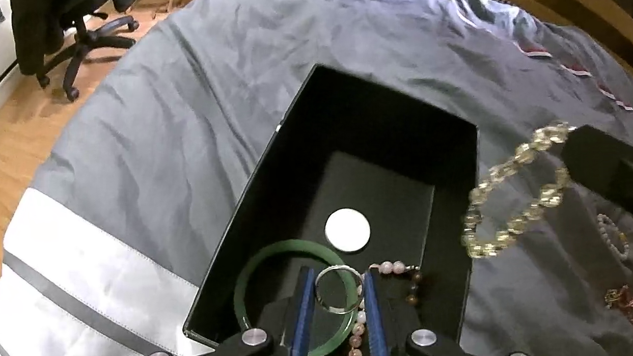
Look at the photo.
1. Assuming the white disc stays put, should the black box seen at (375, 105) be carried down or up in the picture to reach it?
down
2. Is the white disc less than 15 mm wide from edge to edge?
nope
